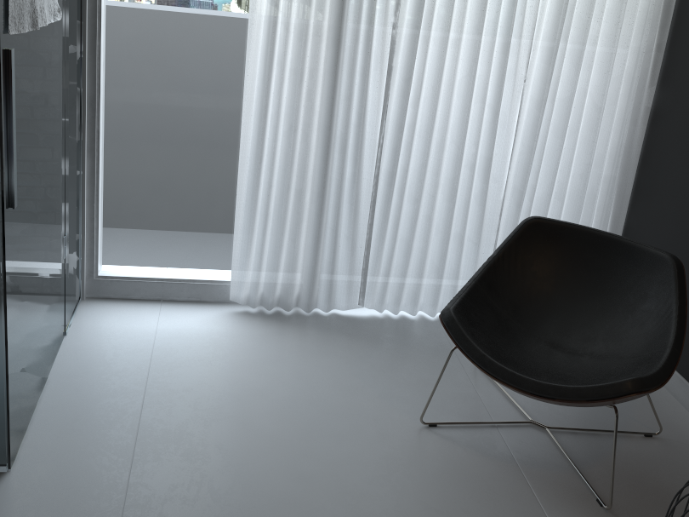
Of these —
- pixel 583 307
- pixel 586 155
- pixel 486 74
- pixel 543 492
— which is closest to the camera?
pixel 543 492

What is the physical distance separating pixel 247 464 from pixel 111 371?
741 millimetres

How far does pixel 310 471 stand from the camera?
2506 millimetres

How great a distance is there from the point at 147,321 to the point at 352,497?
1333mm

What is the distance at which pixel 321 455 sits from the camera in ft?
8.49

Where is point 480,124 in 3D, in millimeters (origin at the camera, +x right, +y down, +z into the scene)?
(600, -591, 3298)

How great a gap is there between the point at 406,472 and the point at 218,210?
1.48 meters

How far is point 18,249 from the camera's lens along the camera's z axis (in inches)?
87.1

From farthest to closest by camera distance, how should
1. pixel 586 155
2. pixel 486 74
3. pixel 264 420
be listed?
pixel 586 155
pixel 486 74
pixel 264 420

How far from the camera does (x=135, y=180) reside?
3309 mm

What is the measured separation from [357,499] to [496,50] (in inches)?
76.3

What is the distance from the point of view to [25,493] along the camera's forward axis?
226cm

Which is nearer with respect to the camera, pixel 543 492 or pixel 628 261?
pixel 543 492

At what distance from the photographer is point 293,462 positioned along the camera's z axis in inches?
99.9

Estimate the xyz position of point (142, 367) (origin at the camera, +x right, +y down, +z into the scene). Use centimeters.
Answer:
(-79, 42, 295)

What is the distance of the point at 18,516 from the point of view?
2176mm

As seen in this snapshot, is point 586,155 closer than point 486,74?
No

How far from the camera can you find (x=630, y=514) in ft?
8.20

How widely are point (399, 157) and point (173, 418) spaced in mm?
1472

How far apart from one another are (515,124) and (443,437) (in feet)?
4.65

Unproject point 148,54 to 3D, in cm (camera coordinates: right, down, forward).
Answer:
(-83, -86, 310)

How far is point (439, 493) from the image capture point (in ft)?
8.13

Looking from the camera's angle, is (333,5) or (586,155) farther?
(586,155)
